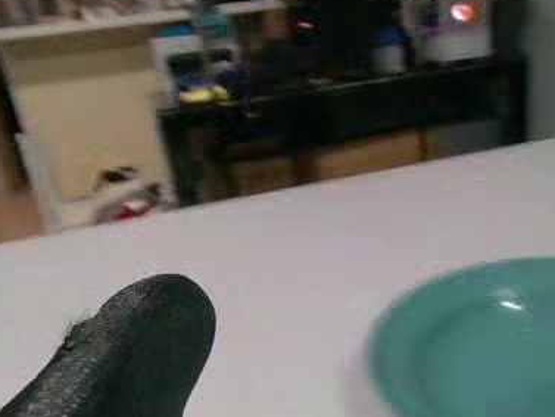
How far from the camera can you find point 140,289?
89 millimetres

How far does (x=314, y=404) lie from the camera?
1.091 ft

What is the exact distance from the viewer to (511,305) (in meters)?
0.37

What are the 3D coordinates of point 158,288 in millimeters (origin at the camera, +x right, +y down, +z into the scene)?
(-17, 12, 90)

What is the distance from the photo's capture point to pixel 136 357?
7.4 cm

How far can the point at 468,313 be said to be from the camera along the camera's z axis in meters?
0.37

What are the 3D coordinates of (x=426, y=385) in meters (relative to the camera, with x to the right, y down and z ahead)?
(0.078, 0.093, 0.302)

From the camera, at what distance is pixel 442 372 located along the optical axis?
31.7 centimetres

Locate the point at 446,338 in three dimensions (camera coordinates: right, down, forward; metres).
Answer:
(0.102, 0.078, 0.347)

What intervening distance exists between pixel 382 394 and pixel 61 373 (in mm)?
235

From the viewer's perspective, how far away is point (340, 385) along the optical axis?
13.62 inches

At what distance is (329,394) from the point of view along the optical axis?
34.0 centimetres

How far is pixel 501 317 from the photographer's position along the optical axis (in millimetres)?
360
